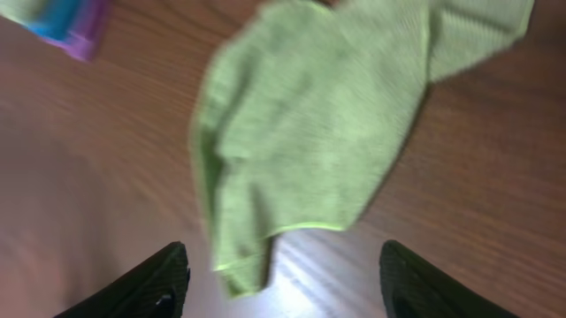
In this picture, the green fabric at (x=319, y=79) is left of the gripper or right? right
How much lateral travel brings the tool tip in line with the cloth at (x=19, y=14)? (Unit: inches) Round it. left by 12 in
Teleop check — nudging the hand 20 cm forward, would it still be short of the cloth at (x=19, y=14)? yes
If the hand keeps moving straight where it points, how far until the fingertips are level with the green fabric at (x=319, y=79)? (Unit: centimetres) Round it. 17 cm
